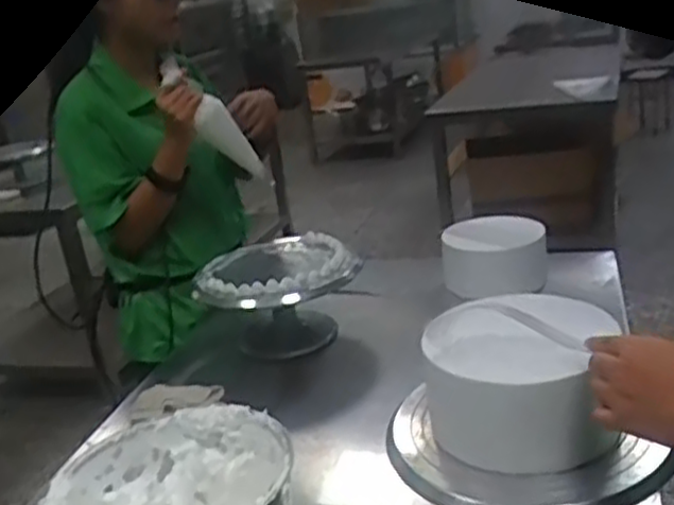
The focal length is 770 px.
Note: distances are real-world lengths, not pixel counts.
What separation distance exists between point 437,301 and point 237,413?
2.121 ft

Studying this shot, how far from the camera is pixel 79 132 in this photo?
1266 millimetres

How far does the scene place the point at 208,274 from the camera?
4.086ft

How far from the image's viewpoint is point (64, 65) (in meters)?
1.30

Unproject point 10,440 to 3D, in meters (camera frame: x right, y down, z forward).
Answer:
(-0.963, 0.556, 2.325)

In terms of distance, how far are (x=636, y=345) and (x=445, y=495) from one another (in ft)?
0.75

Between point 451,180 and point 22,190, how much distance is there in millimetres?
1375

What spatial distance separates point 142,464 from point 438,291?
27.17 inches

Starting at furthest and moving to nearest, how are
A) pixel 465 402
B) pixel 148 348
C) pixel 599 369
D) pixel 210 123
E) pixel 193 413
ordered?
pixel 148 348 → pixel 210 123 → pixel 193 413 → pixel 465 402 → pixel 599 369

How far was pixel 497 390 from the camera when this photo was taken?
27.96 inches

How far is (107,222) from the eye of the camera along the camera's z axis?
51.06 inches

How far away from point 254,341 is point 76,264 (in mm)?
1146

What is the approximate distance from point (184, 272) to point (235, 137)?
0.25 m

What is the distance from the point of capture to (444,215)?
2.60 m

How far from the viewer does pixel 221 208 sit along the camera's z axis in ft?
4.72

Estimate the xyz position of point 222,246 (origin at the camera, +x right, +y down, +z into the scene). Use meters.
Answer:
(-0.210, -0.011, 1.433)

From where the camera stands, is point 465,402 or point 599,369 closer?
point 599,369

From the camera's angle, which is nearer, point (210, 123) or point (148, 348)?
point (210, 123)

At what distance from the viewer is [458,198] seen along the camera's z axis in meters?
2.59

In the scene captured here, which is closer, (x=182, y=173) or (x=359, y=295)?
(x=182, y=173)

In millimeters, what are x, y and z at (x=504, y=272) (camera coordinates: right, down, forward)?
(286, 33, 1305)

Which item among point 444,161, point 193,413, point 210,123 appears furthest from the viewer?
point 444,161

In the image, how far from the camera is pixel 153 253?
1.33m
